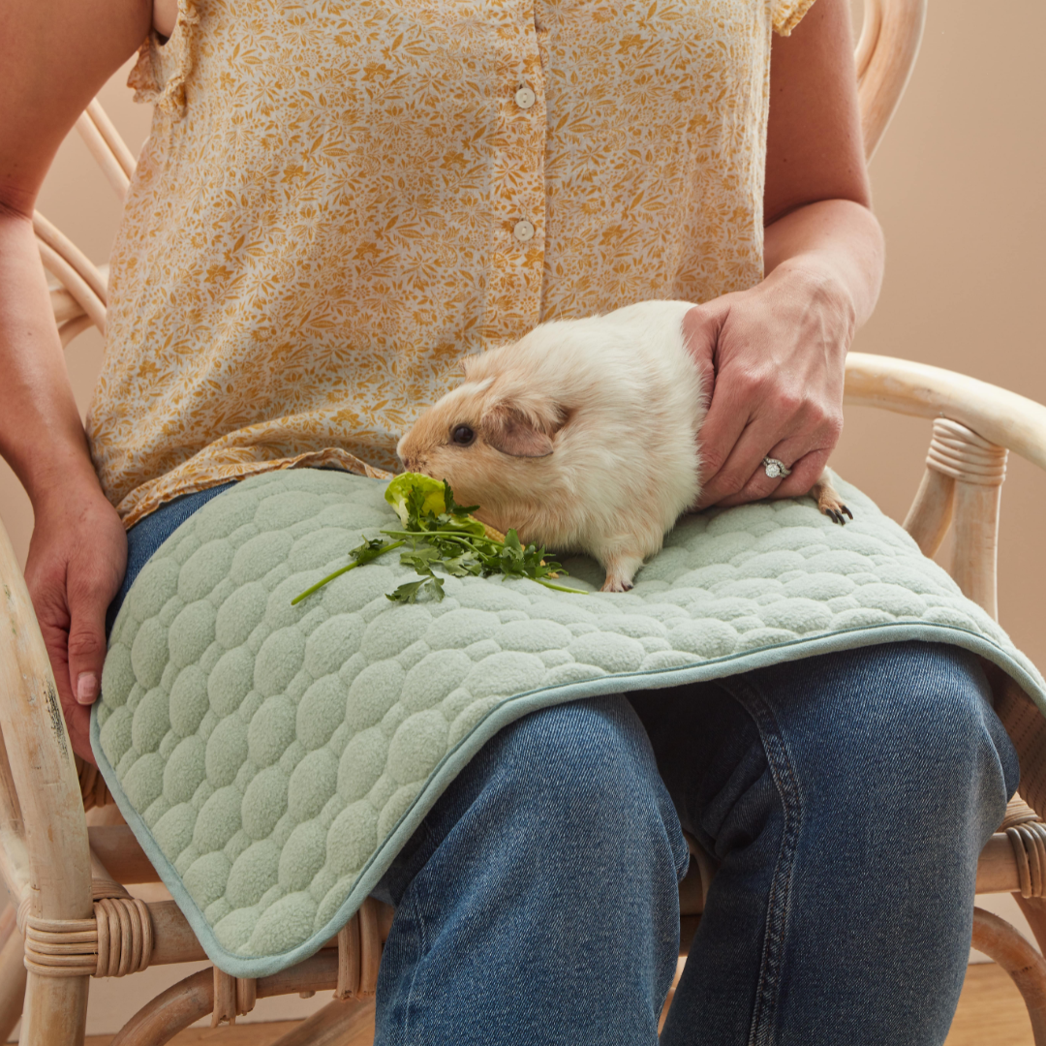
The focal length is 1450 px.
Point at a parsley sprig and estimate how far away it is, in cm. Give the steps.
Position in the image: (444, 544)
Opposite edges: (364, 538), (579, 590)
Span in the image = √((579 - 364)² + (590 - 538)²) = 221 px
True span ≈ 12.1 cm
Distance = focal length · true span / span in the image = 1450 · 12.1 / 221 = 79.4 cm
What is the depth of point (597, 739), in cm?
69.1
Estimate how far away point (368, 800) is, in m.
0.700
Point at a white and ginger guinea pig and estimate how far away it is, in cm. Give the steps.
Position in the image: (575, 436)
Opposite edges: (413, 471), (704, 405)
Span in the image = √((704 - 413)² + (471 - 405)²) = 298 px
True span ≈ 16.9 cm
Distance = focal length · true span / span in the image = 1450 · 16.9 / 298 = 82.2 cm
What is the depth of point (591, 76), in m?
0.890
